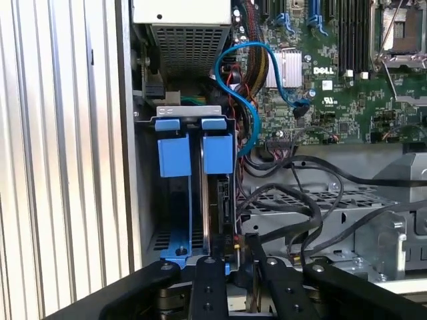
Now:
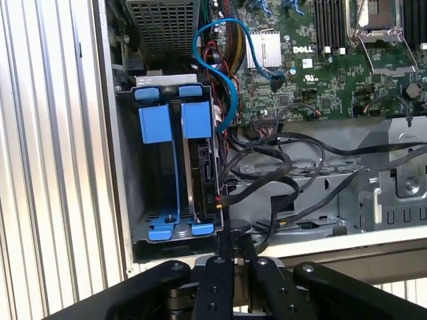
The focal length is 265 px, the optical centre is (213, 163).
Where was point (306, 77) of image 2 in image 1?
[325, 99]
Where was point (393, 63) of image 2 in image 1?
[415, 89]
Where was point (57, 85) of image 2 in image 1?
[66, 94]
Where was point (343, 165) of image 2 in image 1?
[357, 191]
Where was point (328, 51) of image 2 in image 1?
[351, 74]
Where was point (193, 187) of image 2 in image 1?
[210, 223]
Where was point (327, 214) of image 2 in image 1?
[341, 248]
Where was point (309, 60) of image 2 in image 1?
[330, 82]
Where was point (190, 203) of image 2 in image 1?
[205, 238]
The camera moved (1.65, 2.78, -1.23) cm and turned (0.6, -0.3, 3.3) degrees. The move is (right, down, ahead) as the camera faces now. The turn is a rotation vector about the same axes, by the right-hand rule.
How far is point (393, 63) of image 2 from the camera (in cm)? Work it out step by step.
Match in image 1: (415, 89)
Lens distortion: small
Without the rotation = (415, 89) rotated by (-0.6, 0.3, -3.3) degrees = (412, 80)
Parallax in x = 412 − 393 = 19 px
Pixels from centre = 412 − 213 = 199 px
Depth = (focal length × move right − pixels from centre × move ahead) / parallax = (265 × 1.65 − 199 × (-1.23)) / 19 = (437.25 − (-244.77)) / 19 = 682.02 / 19 = 35.9 cm
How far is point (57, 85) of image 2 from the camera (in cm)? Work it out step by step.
Match in image 1: (66, 94)
Lens distortion: small
Without the rotation = (66, 94) rotated by (-0.6, 0.3, -3.3) degrees = (65, 106)
Parallax in y = 106 − 85 = 21 px
Pixels from centre = 106 − 163 = -57 px
Depth = (focal length × move down − pixels from centre × move ahead) / parallax = (265 × 2.78 − (-57) × (-1.23)) / 21 = (736.7 − 70.11) / 21 = 666.59 / 21 = 31.7 cm
